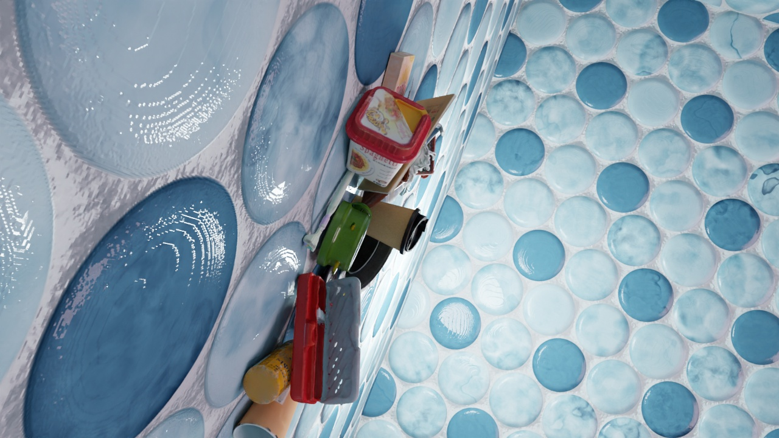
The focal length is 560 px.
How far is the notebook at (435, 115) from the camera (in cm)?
99.7
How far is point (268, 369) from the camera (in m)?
0.841
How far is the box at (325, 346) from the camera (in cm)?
88.0
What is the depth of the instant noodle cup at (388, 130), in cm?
88.5
